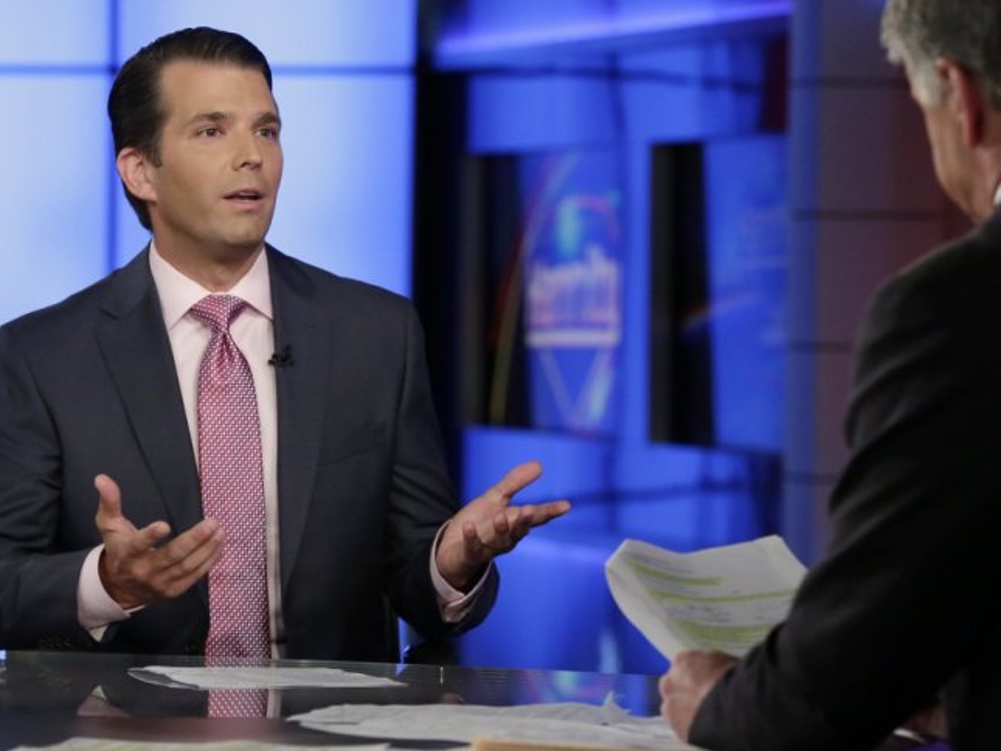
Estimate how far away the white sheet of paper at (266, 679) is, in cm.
655.2
